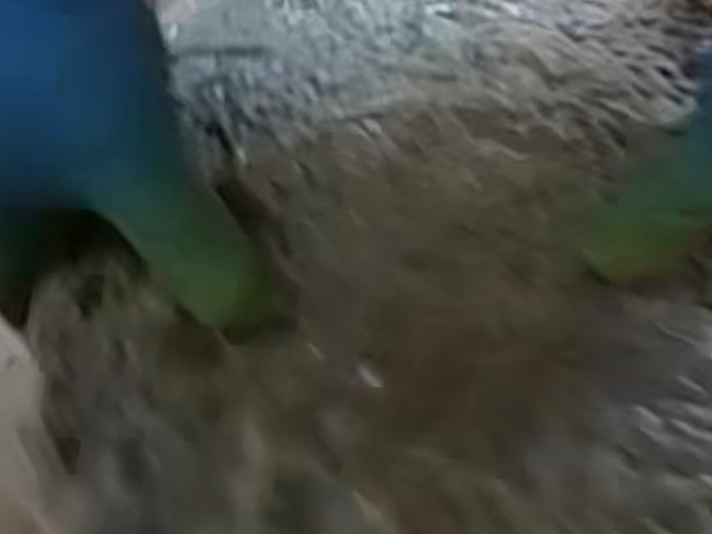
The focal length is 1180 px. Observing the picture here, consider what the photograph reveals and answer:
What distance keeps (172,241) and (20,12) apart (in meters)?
0.070

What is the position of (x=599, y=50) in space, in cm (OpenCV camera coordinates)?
(8.5, -7.6, 40.3)

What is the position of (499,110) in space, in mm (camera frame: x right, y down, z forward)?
(45, -50, 369)

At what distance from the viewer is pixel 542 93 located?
0.370 meters

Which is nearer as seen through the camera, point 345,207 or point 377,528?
point 377,528

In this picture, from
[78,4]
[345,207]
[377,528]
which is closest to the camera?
[377,528]

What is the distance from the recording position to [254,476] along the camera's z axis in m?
0.288

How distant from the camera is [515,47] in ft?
1.287

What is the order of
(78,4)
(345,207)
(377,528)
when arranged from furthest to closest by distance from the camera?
(345,207) > (78,4) > (377,528)

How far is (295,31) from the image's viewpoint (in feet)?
1.396

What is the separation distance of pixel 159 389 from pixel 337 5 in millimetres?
183

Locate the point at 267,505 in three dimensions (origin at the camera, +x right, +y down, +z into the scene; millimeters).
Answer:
(-19, 54, 283)

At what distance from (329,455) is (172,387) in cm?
4.8

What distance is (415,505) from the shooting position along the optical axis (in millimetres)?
277

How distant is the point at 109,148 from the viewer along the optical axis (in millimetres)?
317

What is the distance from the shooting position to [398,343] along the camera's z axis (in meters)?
0.304

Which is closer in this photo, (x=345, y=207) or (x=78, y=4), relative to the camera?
(x=78, y=4)

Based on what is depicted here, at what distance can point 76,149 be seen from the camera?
320mm

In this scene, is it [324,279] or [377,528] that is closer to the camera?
[377,528]

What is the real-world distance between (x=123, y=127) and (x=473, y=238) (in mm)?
98

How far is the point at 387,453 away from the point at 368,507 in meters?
0.013

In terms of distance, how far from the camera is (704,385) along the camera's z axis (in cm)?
29.5

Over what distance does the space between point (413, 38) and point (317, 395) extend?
0.546ft
